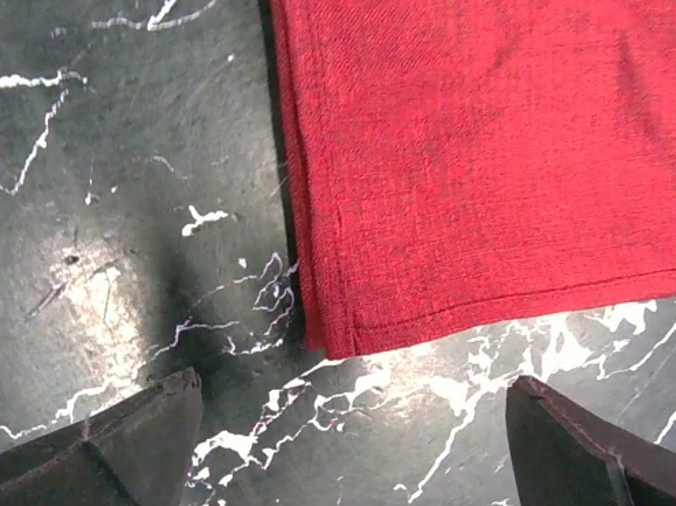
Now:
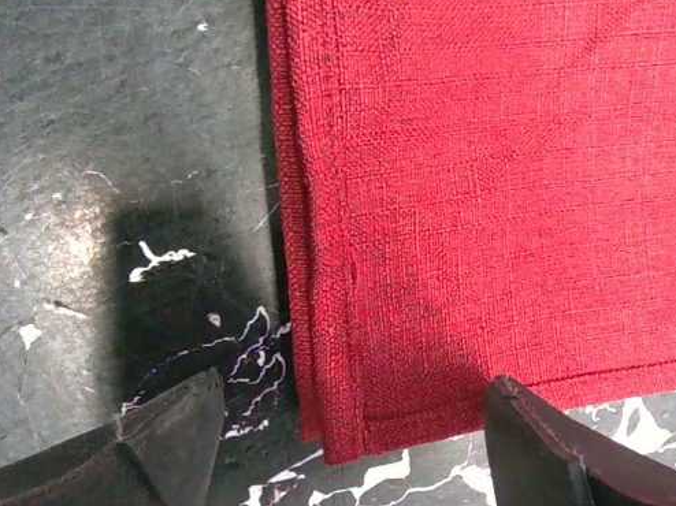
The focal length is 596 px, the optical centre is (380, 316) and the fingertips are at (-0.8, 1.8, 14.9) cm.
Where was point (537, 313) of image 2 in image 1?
[475, 251]
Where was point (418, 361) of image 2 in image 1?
[392, 285]
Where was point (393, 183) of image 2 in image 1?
[365, 157]
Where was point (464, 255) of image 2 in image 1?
[419, 208]
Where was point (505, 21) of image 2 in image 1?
[437, 46]
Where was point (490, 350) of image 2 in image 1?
[444, 277]
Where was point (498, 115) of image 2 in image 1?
[437, 110]
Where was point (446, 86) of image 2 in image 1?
[398, 90]
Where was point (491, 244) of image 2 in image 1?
[439, 201]
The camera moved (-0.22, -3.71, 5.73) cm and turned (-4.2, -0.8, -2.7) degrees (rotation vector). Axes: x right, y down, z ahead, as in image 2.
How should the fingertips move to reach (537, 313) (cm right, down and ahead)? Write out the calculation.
Match in image 1: (475, 251)
Lens distortion: small
Corrected for the turn = (475, 251) rotated by (4.2, 0.8, 2.7) degrees = (489, 211)
Shift in y = 211 - 313 = -102 px
Pixels from centre = 211 - 316 = -105 px
Depth = (focal length · move down - pixels from centre · move ahead) / shift = (596 · (-3.71) - (-105) · 5.73) / (-102) = (-2211.16 - (-601.65)) / (-102) = -1609.51 / (-102) = 15.8 cm
Right of the camera = (x - centre x) · depth / focal length = (537 - 380) · 15.8 / 596 = 4.2 cm
Down from the camera = (y - centre y) · depth / focal length = (313 - 316) · 15.8 / 596 = -0.1 cm
From the fingertips = (right, down, depth) - fingertips = (4.2, -0.1, 15.8) - (-0.8, 1.8, 14.9) = (5.0, -1.9, 0.9) cm
Is that point where the fingertips would close? no
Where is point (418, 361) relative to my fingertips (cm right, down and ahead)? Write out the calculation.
Match in image 1: (392, 285)
Lens distortion: small
Corrected for the turn = (392, 285) rotated by (4.2, 0.8, 2.7) degrees = (403, 242)
Shift in y = 242 - 361 = -119 px
Pixels from centre = 242 - 316 = -74 px
Depth = (focal length · move down - pixels from centre · move ahead) / shift = (596 · (-3.71) - (-74) · 5.73) / (-119) = (-2211.16 - (-424.02)) / (-119) = -1787.14 / (-119) = 15.0 cm
Right of the camera = (x - centre x) · depth / focal length = (418 - 380) · 15.0 / 596 = 1.0 cm
Down from the camera = (y - centre y) · depth / focal length = (361 - 316) · 15.0 / 596 = 1.1 cm
From the fingertips = (right, down, depth) - fingertips = (1.0, 1.1, 15.0) - (-0.8, 1.8, 14.9) = (1.8, -0.7, 0.1) cm
Is that point where the fingertips would close? maybe
